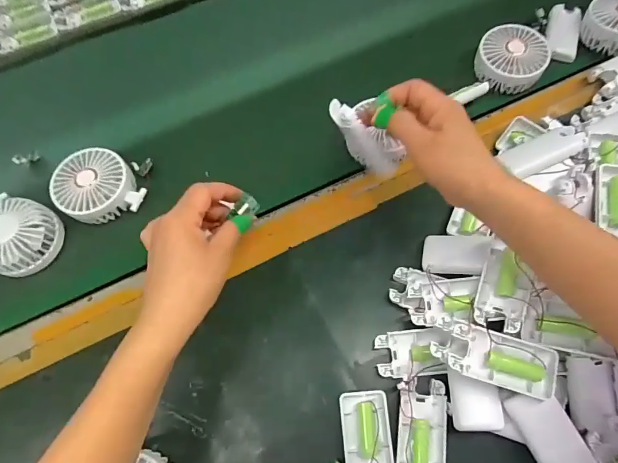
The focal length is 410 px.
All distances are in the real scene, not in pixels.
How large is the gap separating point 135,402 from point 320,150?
374mm

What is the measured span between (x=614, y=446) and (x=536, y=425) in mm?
72

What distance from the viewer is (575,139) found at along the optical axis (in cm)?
42.3

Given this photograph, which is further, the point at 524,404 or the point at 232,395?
the point at 232,395

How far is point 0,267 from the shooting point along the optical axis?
46.3 cm

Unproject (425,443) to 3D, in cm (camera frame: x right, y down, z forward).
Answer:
(11.1, 20.1, 37.7)

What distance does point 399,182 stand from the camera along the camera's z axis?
491 mm

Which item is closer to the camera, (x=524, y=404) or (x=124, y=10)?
(x=524, y=404)

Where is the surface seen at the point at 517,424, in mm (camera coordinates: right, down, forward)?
(192, 179, 364)

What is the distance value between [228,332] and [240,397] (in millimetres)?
67

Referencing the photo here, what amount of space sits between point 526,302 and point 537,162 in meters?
0.157

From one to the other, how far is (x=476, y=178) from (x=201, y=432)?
0.352m

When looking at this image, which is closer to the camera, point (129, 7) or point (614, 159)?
point (614, 159)

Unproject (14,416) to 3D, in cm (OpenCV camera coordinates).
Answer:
(-29.6, 18.8, 42.3)

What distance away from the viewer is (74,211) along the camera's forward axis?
477mm

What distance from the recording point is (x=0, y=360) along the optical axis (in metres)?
0.443

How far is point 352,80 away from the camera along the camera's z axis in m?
0.555

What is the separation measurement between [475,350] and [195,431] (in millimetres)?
284

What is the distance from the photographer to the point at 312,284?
448 mm

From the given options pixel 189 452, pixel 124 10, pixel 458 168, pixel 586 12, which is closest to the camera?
pixel 458 168

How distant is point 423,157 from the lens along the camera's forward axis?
1.112 feet

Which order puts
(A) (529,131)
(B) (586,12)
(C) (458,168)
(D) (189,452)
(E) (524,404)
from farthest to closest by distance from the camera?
(B) (586,12)
(A) (529,131)
(D) (189,452)
(E) (524,404)
(C) (458,168)

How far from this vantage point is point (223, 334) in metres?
0.439
